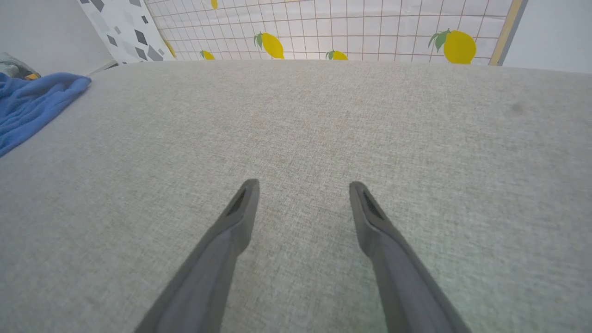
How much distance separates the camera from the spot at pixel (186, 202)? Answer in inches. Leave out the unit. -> 5.2
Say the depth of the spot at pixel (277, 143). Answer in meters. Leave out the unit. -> 0.159
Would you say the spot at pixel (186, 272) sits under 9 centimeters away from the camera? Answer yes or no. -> Yes.
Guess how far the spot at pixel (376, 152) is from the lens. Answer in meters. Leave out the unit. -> 0.138
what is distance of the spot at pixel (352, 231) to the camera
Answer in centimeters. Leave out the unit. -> 10.5
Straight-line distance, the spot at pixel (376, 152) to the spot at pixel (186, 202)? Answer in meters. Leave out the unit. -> 0.117
